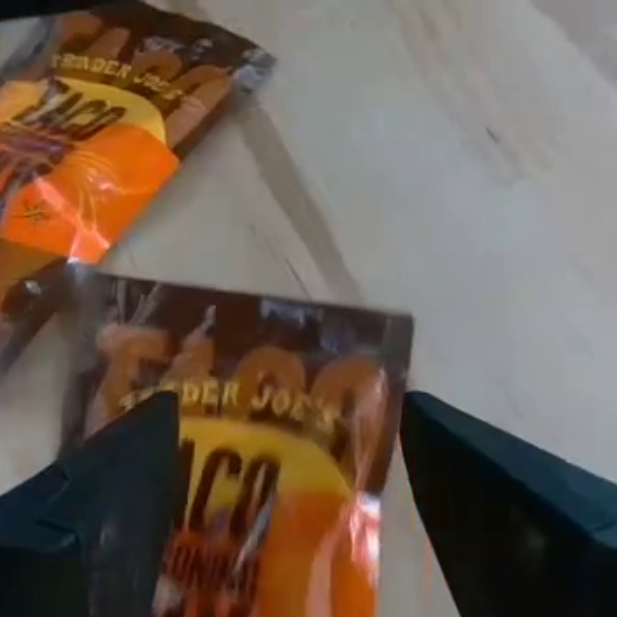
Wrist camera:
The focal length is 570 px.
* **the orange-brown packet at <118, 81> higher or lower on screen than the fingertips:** Higher
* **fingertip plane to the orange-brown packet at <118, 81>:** 8 centimetres
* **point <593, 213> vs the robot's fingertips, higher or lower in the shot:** Higher
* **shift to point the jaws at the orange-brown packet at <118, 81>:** Left by 5 centimetres and up by 6 centimetres
